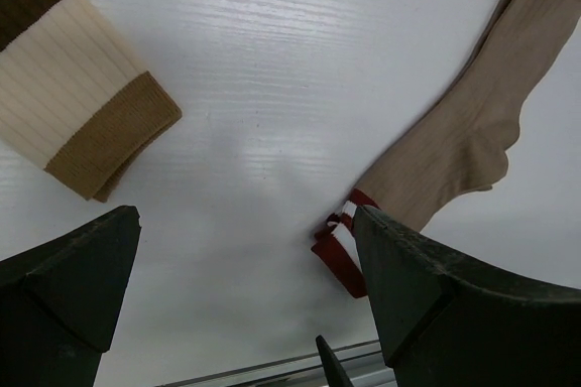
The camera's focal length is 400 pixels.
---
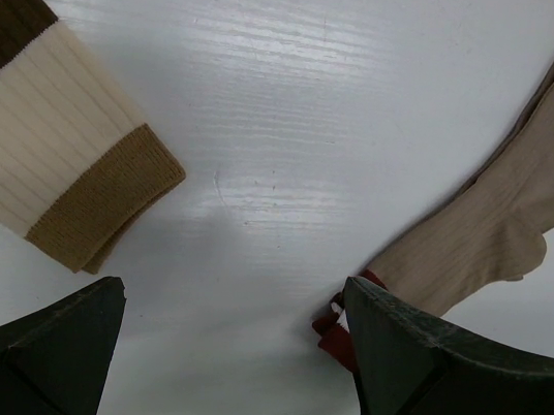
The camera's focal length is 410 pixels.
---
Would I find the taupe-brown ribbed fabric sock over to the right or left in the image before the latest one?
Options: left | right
left
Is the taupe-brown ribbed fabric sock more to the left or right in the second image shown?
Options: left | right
left
